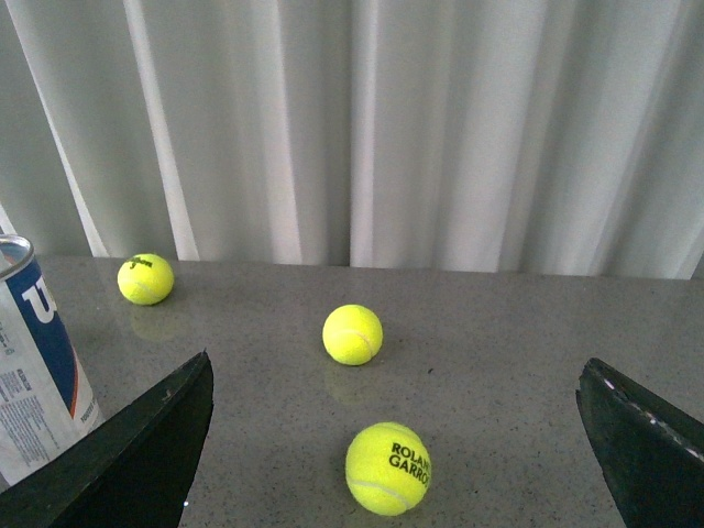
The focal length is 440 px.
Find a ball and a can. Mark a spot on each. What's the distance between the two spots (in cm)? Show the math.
Ball: at (387, 464), depth ≈ 32.1 cm
Can: at (50, 409), depth ≈ 29.7 cm
Gap across the image ≈ 23.8 cm
Depth gap = 32.1 - 29.7 = 2.4 cm
Total distance = √(gap across the image² + depth gap²) = √(23.8² + 2.4²) = 23.9 cm
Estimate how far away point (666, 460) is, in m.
0.075
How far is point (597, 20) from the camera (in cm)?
53.3
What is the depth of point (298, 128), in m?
0.589
